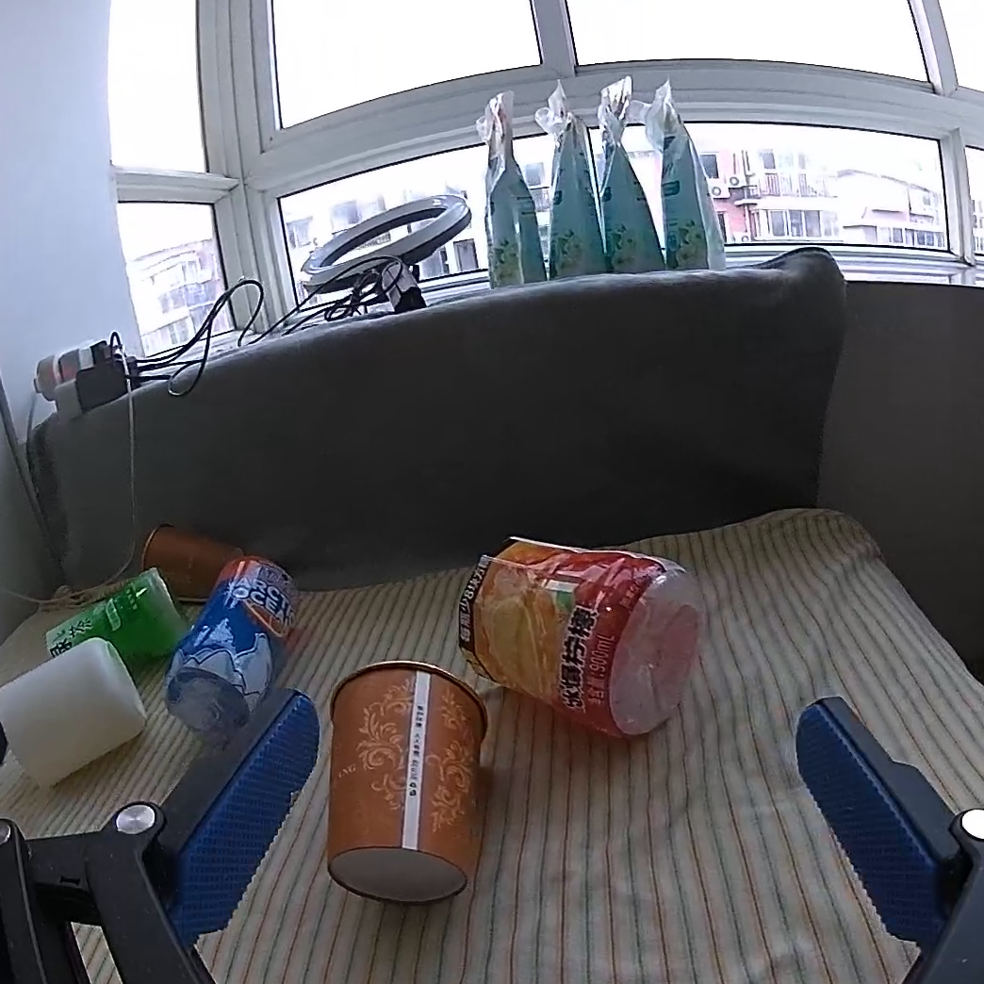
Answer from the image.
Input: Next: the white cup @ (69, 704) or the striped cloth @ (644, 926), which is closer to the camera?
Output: The striped cloth.
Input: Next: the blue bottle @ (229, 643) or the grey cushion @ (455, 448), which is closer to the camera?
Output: The blue bottle.
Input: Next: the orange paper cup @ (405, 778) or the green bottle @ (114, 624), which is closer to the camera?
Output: The orange paper cup.
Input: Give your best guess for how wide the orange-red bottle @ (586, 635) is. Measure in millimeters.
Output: ~74 millimeters.
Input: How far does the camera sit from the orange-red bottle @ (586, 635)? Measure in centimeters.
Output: ~22.9 centimeters.
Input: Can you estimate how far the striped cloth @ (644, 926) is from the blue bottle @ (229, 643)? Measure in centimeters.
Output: ~25.3 centimeters.
